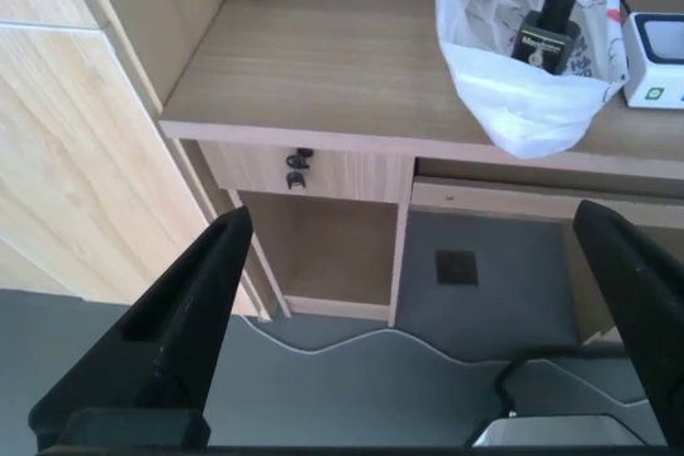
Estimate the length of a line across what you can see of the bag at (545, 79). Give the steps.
Real size: about 19.6 cm
Opposite edges: (454, 79), (626, 79)
Apparent size = 626 - 454 = 172 px
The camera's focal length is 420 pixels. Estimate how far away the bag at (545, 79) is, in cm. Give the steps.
Distance = focal length * real size / apparent size = 420 * 19.6 / 172 = 47.9 cm
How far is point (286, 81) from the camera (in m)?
0.553
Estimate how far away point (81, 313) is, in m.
1.154
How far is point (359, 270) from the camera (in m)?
1.073
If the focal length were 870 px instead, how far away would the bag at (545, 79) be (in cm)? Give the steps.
Distance = focal length * real size / apparent size = 870 * 19.6 / 172 = 99.1 cm
